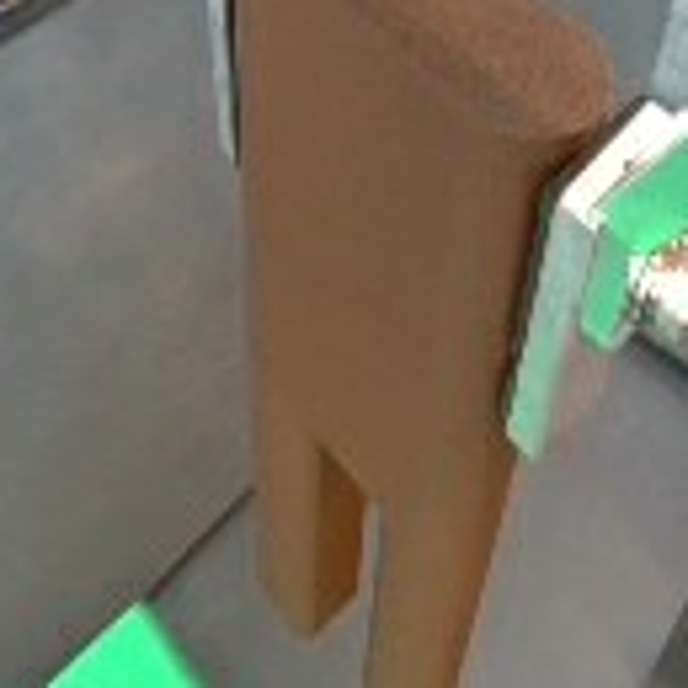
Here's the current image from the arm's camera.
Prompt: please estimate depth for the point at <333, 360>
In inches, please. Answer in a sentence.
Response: The point at <333, 360> sits 6.3 in from the camera.

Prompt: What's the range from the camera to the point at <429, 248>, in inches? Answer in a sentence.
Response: Seen from the camera, the point at <429, 248> lies at a depth of 4.9 in.

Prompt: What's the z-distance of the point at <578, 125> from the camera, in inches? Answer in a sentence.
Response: The depth of the point at <578, 125> is 4.3 in.

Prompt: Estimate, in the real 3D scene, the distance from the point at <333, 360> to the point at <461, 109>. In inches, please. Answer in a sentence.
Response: Taking depth into account, the point at <333, 360> and the point at <461, 109> are 2.3 in apart.

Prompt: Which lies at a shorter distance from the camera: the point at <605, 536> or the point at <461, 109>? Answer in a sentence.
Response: Between the point at <605, 536> and the point at <461, 109>, the one more in the foreground is the point at <461, 109>.

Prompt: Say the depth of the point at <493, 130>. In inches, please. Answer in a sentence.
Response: The scene depth at the point at <493, 130> is 4.2 in.

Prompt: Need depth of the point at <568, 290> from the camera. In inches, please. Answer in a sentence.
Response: The distance from the camera to the point at <568, 290> is 4.4 in.

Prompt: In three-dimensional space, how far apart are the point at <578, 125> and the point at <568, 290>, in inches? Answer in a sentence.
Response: The direct distance between the point at <578, 125> and the point at <568, 290> works out to 0.6 in.

